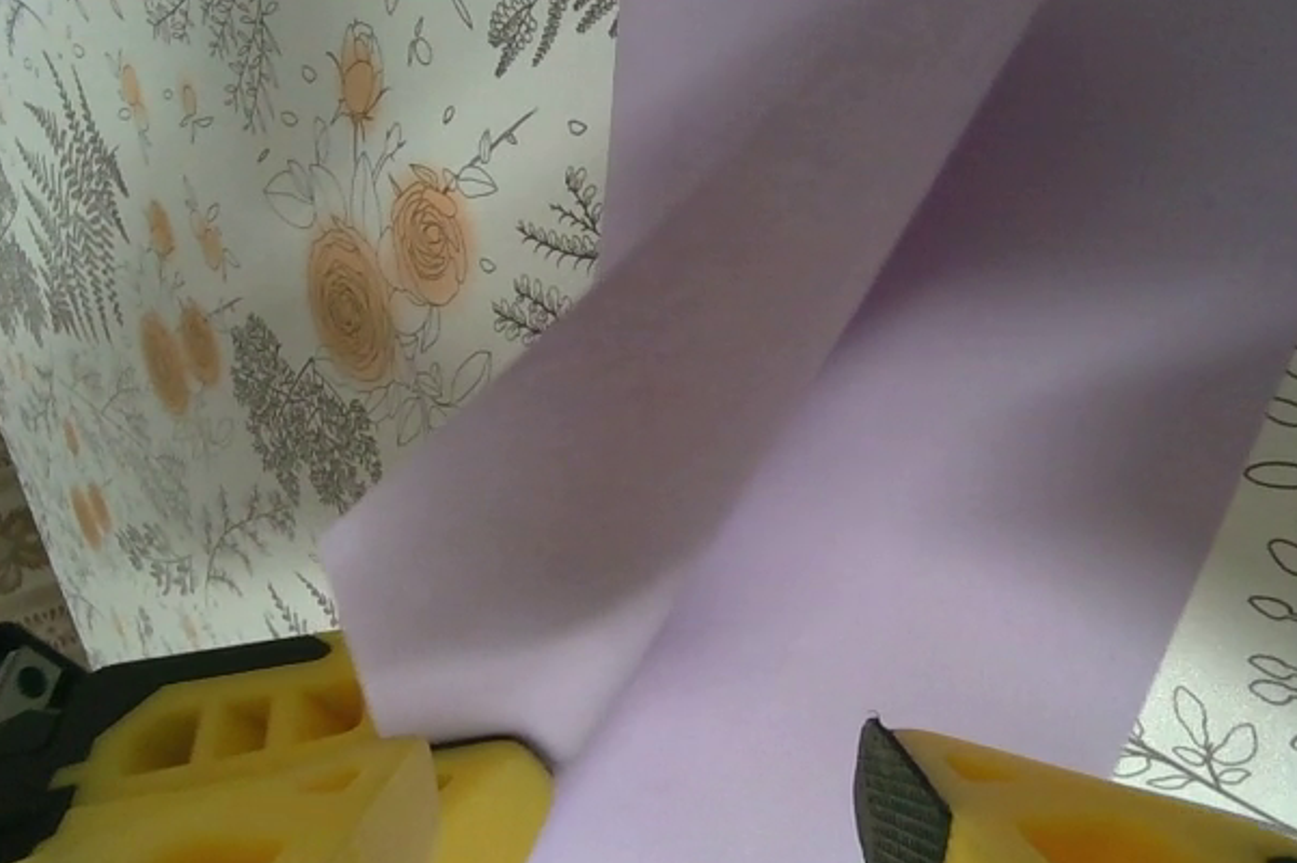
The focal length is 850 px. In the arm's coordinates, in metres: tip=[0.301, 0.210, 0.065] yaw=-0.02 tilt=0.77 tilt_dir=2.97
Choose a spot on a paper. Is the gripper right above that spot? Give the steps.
Paper: pixel (965, 546)
Going straight down, the gripper lands at: (883, 598)
Gap right in the image ~ 0.012 m
Gap up in the image ~ 0.012 m
Image right, in the arm's axes = (cos(yaw), sin(yaw)) = (cos(-0.02), sin(-0.02)) = (1.000, -0.020)
Image up, in the arm's axes = (-sin(yaw), cos(yaw)) = (0.020, 1.000)
Move = gap right * image right + gap up * image up = 0.012 * (1.000, -0.020) + 0.012 * (0.020, 1.000) = (0.012, 0.012) m
Target = tip + move = (0.301, 0.210) + (0.012, 0.012) = (0.313, 0.222) m
Distance to move = sqrt(0.012**2 + 0.012**2) = 0.017 m
Lined up (within 0.02 m)? 0.017 < 0.02, so yes
